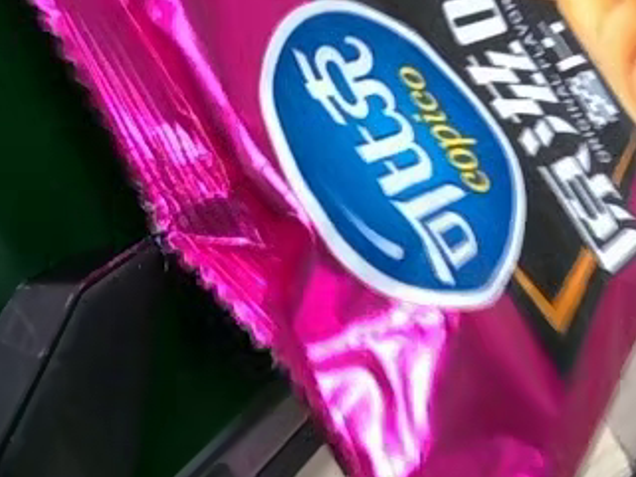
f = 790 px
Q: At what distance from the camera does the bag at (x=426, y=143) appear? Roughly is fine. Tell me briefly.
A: Somewhere near 0.11 m.
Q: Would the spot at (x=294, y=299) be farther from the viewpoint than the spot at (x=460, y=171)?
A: No.
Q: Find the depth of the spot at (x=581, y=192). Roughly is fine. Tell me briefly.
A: The depth is 0.13 m.
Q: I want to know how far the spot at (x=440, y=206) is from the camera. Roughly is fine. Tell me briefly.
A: Depth: 0.10 m.
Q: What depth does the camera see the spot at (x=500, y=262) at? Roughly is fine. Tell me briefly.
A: I'd say 0.11 m.
